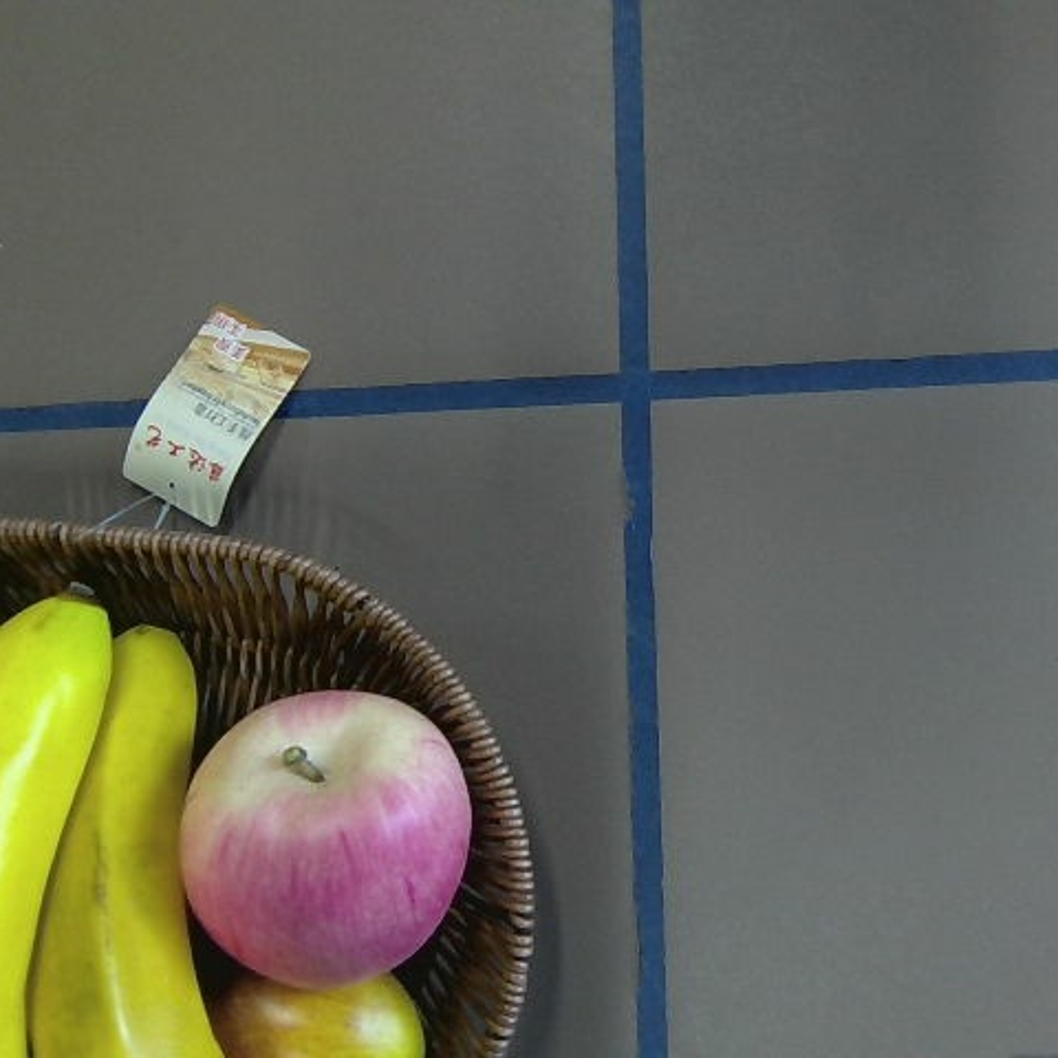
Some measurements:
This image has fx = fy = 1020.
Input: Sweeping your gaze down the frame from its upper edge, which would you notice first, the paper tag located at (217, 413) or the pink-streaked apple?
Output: the paper tag
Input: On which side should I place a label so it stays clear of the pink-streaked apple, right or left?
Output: right
